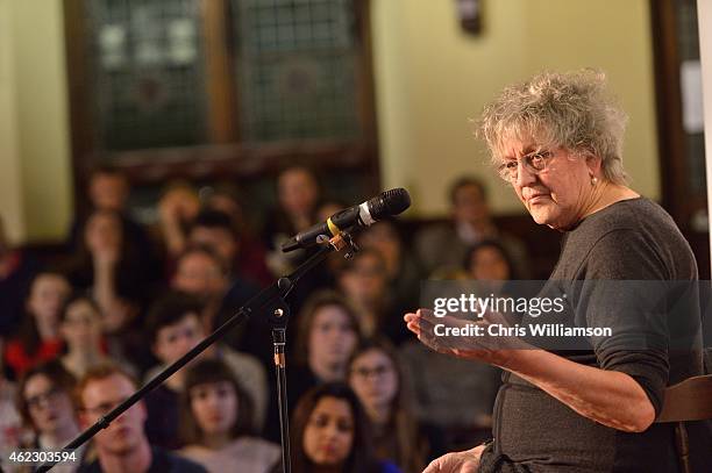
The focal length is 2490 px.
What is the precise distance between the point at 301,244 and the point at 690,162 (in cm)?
867

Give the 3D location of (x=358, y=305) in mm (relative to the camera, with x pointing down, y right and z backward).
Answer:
(270, 11, -9789)

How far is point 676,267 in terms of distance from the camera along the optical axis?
398 centimetres

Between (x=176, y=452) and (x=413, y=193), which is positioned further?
(x=413, y=193)

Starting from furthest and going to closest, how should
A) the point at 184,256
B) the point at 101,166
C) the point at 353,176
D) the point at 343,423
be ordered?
the point at 353,176, the point at 101,166, the point at 184,256, the point at 343,423

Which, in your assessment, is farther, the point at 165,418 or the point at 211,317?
the point at 211,317

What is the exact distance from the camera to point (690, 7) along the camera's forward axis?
13.2m

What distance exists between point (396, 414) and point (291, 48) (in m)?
7.09

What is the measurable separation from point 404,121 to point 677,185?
1795 millimetres

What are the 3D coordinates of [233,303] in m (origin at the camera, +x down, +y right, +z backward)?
(0.27, -0.48, -9.84)

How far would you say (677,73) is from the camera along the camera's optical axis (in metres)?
13.1

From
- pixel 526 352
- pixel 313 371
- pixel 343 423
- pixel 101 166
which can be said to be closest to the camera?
pixel 526 352

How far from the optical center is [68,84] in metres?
14.9

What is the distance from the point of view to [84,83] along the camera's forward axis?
49.2 ft

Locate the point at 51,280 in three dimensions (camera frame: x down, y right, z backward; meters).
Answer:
(0.18, -1.24, -10.17)

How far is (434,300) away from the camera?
4.15 metres

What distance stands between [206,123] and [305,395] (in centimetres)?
762

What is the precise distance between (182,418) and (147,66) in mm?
7368

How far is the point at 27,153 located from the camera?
1476 cm

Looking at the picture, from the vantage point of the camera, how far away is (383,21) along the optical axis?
1453 centimetres

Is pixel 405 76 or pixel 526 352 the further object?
pixel 405 76

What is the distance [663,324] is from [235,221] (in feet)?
24.2

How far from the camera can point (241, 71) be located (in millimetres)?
14961
